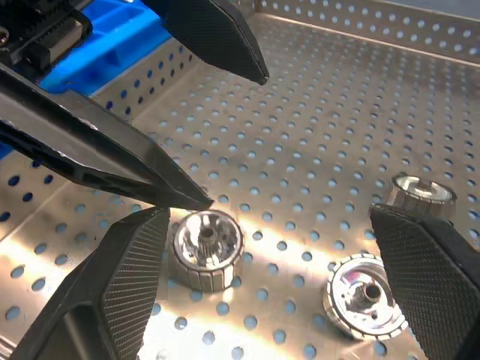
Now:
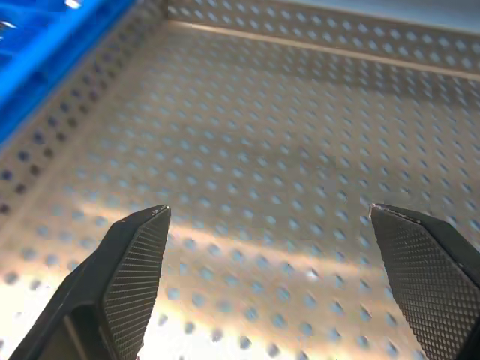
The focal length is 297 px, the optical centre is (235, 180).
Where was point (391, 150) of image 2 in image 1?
[458, 124]
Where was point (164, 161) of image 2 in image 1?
[251, 105]
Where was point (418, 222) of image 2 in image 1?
on the gripper
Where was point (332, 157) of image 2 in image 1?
[399, 122]
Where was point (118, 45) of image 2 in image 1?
hidden
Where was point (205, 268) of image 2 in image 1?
[282, 180]
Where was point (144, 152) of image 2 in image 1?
[234, 97]
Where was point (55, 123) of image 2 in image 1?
[172, 61]
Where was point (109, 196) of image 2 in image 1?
[205, 122]
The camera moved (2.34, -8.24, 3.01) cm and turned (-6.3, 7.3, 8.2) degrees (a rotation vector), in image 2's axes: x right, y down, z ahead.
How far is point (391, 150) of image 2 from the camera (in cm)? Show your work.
Match in image 1: (458, 124)
Lens distortion: small
Corrected for the turn = (458, 124) rotated by (6.3, -7.3, -8.2) degrees = (398, 68)
Disparity in y = 68 - 150 = -82 px
Pixels from centre = 68 - 180 = -112 px
Depth = (focal length * move down - pixels from centre * move ahead) / disparity = (297 * (-8.24) - (-112) * 3.01) / (-82) = (-2447.28 - (-337.12)) / (-82) = -2110.16 / (-82) = 25.7 cm
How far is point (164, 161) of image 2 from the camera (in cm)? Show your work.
Match in image 1: (251, 105)
Lens distortion: small
Corrected for the turn = (251, 105) rotated by (6.3, -7.3, -8.2) degrees = (199, 70)
Disparity in y = 70 - 161 = -91 px
Pixels from centre = 70 - 180 = -110 px
Depth = (focal length * move down - pixels from centre * move ahead) / disparity = (297 * (-8.24) - (-110) * 3.01) / (-91) = (-2447.28 - (-331.1)) / (-91) = -2116.18 / (-91) = 23.3 cm
